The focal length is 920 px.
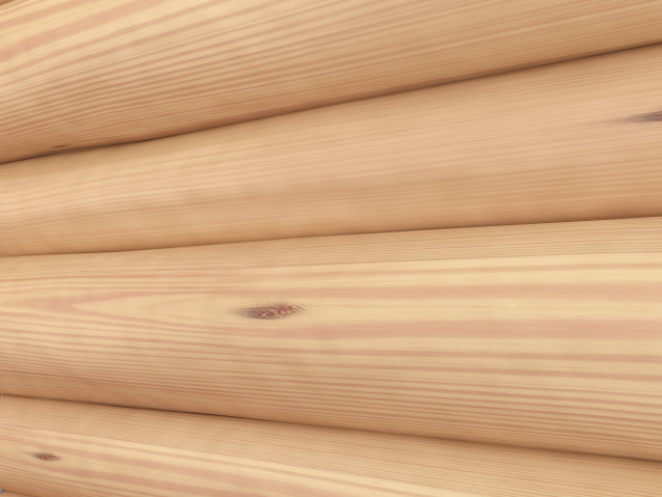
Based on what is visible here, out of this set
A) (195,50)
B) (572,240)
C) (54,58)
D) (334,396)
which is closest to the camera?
(572,240)

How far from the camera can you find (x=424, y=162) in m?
1.96

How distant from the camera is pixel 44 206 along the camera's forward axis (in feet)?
9.07

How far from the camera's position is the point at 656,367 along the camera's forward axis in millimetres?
1547

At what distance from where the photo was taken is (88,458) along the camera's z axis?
2.46m

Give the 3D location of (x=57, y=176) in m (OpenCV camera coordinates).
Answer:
(-0.83, -0.22, 2.77)

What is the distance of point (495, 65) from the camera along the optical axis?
76.4 inches

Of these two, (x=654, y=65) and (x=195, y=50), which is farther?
(x=195, y=50)

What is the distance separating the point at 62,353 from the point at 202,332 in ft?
1.84

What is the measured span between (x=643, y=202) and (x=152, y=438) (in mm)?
1332

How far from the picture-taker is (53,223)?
9.08 feet

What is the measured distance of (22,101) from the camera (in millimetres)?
2687

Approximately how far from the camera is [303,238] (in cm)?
223

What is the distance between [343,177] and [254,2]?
44cm

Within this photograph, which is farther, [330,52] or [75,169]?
[75,169]

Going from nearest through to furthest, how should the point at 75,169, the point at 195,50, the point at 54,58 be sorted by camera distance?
the point at 195,50, the point at 54,58, the point at 75,169

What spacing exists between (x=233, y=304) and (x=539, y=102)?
807 mm

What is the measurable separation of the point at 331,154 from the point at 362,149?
9 cm

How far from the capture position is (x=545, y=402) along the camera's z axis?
1.68 meters

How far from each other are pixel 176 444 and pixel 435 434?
2.33ft

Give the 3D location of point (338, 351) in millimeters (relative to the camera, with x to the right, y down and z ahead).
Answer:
(16, 216, 1933)

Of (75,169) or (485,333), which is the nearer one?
(485,333)

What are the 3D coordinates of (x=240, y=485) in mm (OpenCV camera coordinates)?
(-212, 554, 2124)
